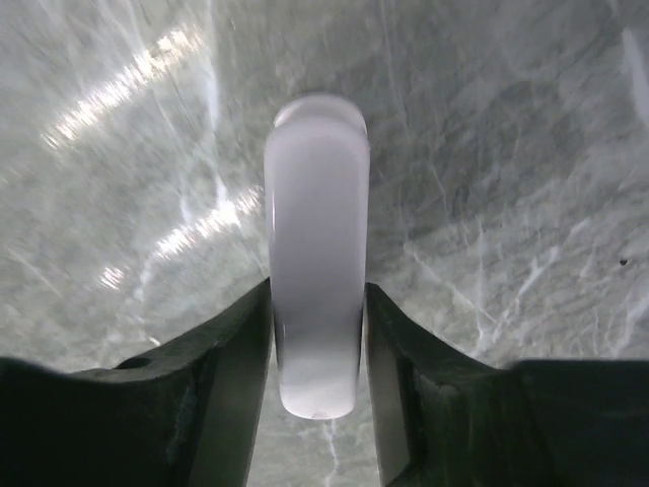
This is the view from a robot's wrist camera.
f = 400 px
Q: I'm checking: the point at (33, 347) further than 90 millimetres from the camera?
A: Yes
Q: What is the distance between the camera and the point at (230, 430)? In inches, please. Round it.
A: It's roughly 4 inches from the lens.
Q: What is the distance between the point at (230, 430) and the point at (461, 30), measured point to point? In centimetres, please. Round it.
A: roughly 13 centimetres
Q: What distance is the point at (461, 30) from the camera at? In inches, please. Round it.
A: The camera is 5 inches from the point at (461, 30).
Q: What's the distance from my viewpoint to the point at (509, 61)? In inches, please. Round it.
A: 5 inches.
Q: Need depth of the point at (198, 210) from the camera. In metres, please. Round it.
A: Roughly 0.15 metres from the viewpoint.
